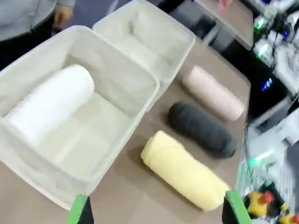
dist the yellow towel at pixel <184, 171> to the white towel at pixel <50, 103>?
Roughly 29.7 cm in a straight line.
Depth to pixel <164, 173>, please.
It's 48.3 cm away.
So how far is pixel <217, 107> from pixel <103, 28>?
They're about 41.4 cm apart.
What is the direct line distance between pixel <205, 78> and pixel <164, 173>?
Estimated: 35.3 cm.
What's the camera depth reading for the white towel at pixel <50, 103>?
Depth: 41.3 cm.
i need the depth for the yellow towel at pixel <184, 171>
It's 47.7 cm away.
Could you tell me how far apart pixel <285, 28> and pixel <33, 156> really are?
The distance is about 105.0 cm.
Give me the range from the camera to pixel <103, 28>.
About 58.4 cm.
